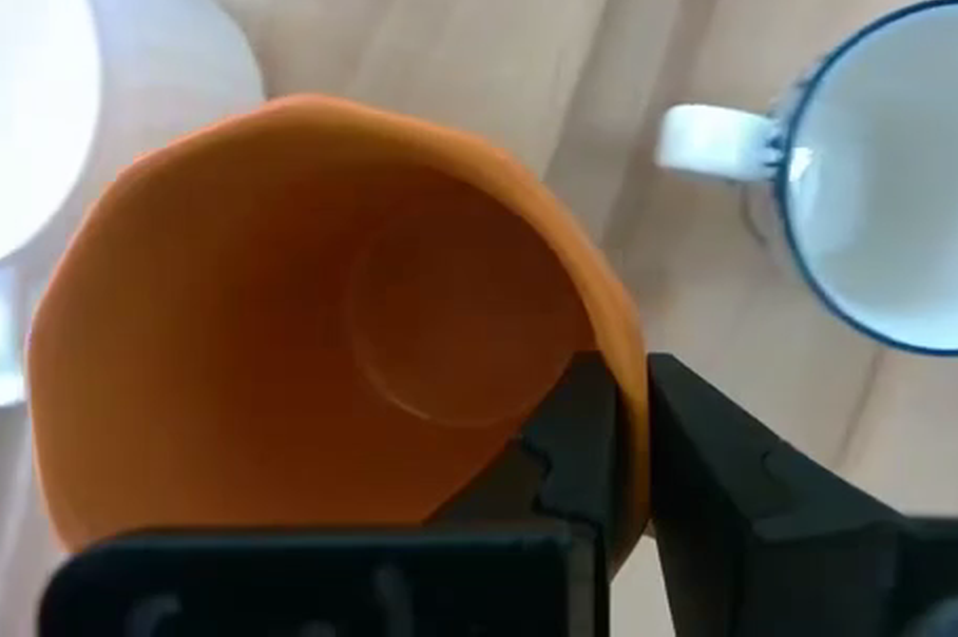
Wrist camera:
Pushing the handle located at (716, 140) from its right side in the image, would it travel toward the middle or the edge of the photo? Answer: the middle
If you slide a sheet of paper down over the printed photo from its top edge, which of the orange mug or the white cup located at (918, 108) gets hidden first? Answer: the white cup
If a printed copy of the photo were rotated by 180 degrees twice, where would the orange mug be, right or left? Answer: left
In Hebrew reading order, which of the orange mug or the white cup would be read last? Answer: the orange mug
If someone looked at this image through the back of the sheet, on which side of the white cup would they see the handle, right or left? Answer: right
